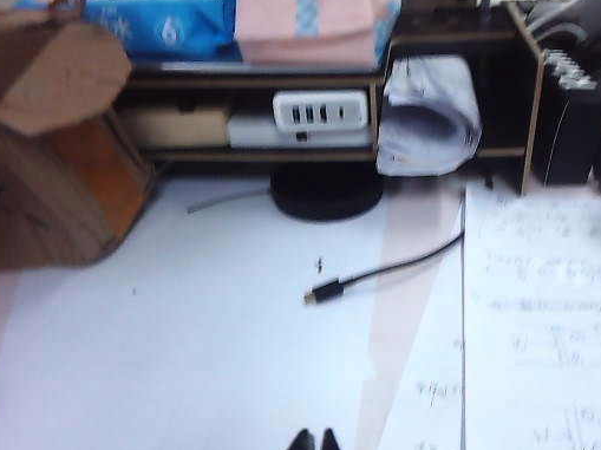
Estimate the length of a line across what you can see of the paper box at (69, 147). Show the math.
Actual span ≈ 17.0 cm
Opposite edges: (69, 23), (69, 263)
Span in the image = 263 - 23 = 240 px
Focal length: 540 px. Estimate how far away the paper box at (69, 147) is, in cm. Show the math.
Distance from the camera = focal length × actual span / span in the image = 540 × 17.0 / 240 = 38.2 cm
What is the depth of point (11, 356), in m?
0.332
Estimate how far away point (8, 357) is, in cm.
33.1
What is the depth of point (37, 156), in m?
0.333
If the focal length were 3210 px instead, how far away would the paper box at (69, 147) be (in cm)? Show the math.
Distance from the camera = focal length × actual span / span in the image = 3210 × 17.0 / 240 = 227.4 cm
